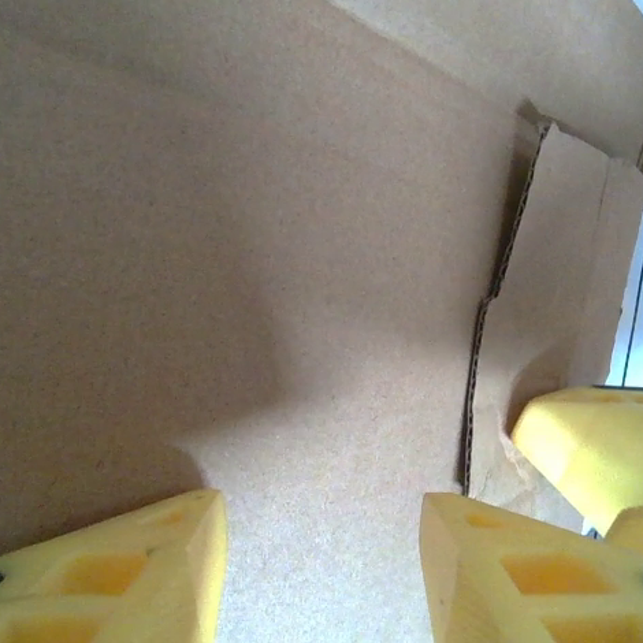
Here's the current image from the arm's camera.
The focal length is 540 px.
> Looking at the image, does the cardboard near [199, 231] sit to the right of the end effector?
no
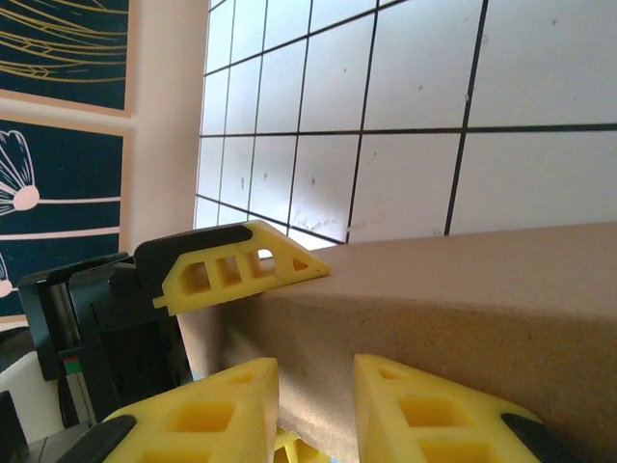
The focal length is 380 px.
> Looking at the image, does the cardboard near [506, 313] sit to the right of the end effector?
yes
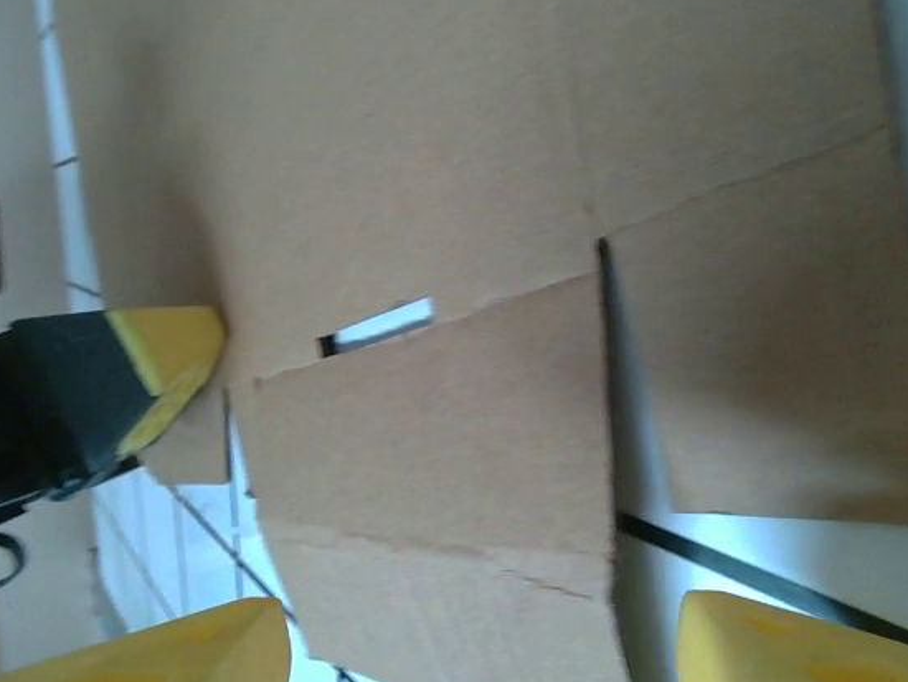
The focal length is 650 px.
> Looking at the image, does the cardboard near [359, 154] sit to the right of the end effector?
no
